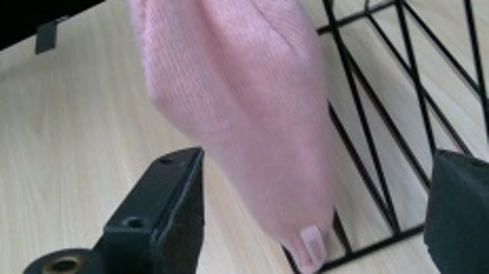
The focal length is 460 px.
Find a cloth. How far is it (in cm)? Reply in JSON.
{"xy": [237, 53], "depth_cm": 17.3}
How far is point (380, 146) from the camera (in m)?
0.308
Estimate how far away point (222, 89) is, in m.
0.173
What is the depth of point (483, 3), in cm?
35.6
